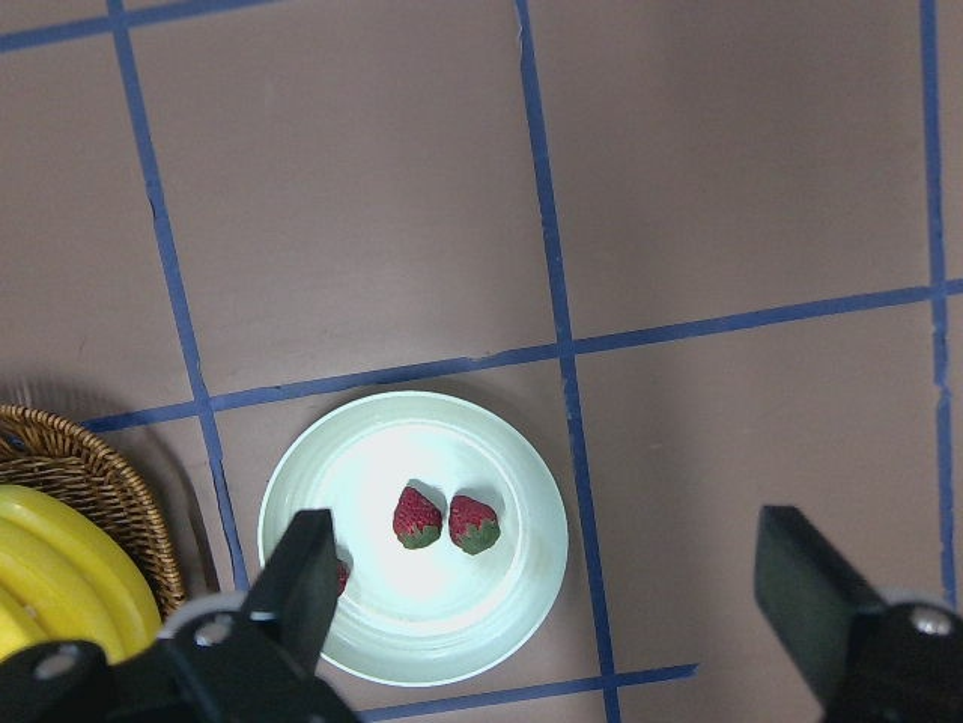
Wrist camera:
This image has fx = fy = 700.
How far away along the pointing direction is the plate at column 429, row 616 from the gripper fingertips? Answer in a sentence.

The forward offset of the plate at column 429, row 616 from the gripper's fingertips along the gripper's pointing direction is 32.0 cm.

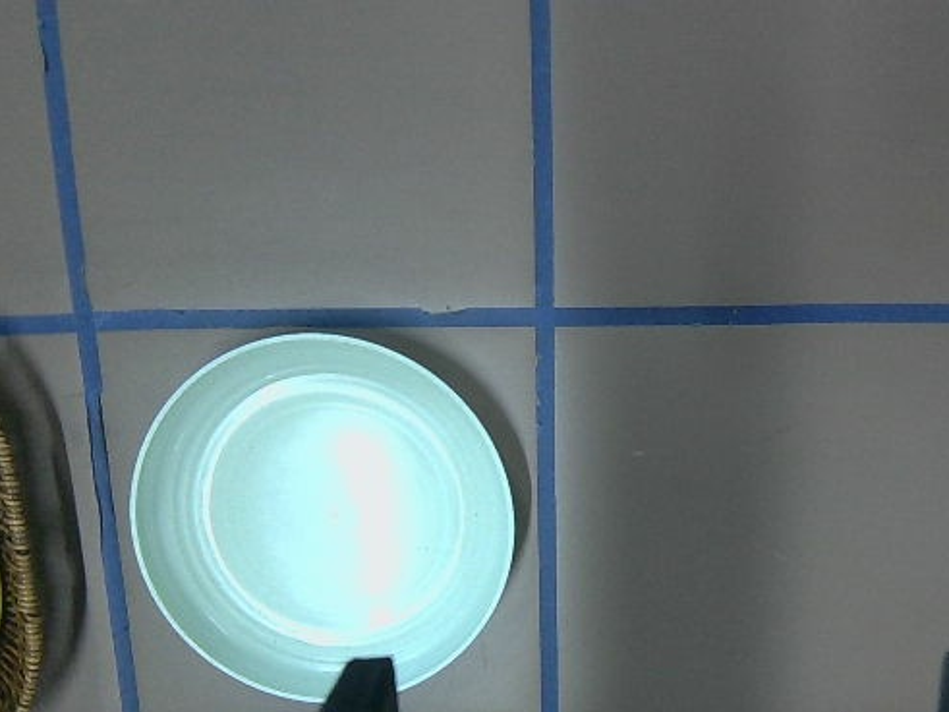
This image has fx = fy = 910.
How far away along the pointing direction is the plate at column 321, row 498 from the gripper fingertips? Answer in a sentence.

The forward offset of the plate at column 321, row 498 from the gripper's fingertips along the gripper's pointing direction is 32.2 cm.

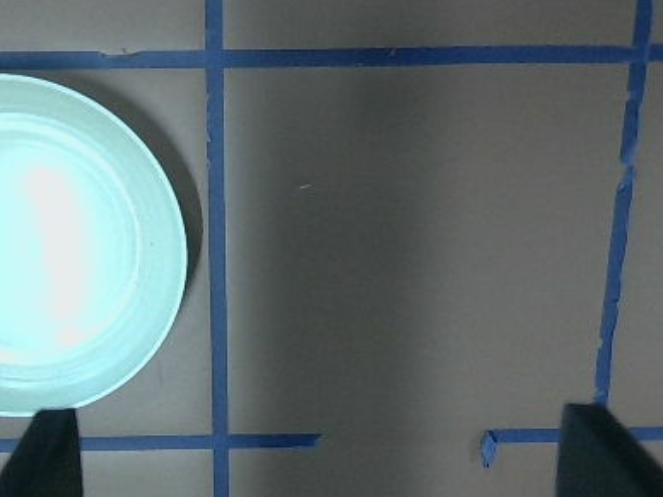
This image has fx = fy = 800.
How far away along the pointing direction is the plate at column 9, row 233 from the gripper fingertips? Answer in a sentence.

The forward offset of the plate at column 9, row 233 from the gripper's fingertips along the gripper's pointing direction is 30.6 cm.

